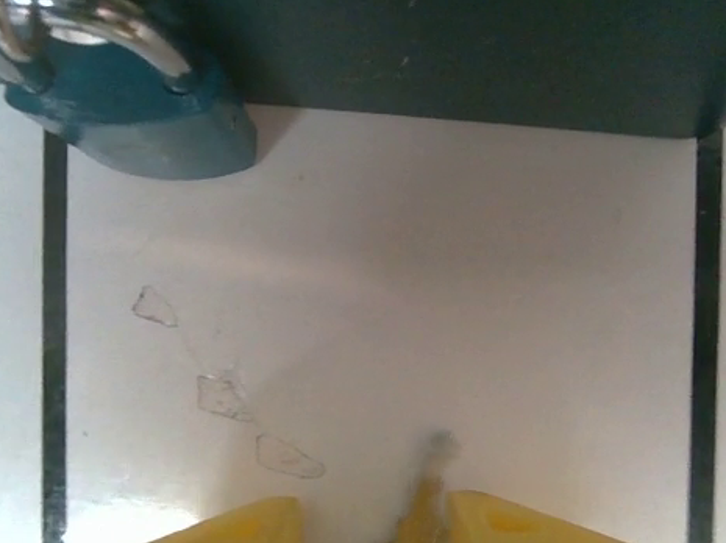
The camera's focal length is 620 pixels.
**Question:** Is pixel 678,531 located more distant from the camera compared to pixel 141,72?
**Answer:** yep

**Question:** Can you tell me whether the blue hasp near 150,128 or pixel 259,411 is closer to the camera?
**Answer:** the blue hasp near 150,128

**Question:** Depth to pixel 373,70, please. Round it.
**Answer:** 3 in

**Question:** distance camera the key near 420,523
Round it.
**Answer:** 4 in

